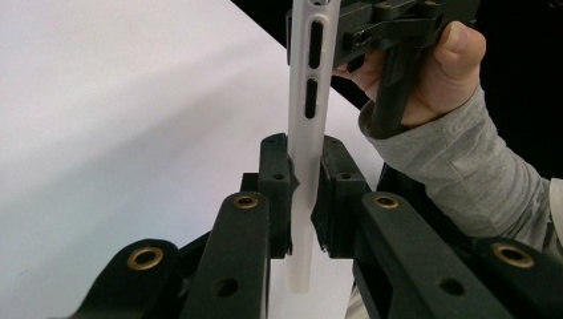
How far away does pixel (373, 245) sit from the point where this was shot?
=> 6.8 cm
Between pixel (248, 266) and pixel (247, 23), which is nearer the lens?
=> Pixel (248, 266)
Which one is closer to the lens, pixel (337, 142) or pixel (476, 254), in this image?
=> Pixel (476, 254)
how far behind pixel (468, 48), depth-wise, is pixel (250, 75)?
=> 21.7 cm
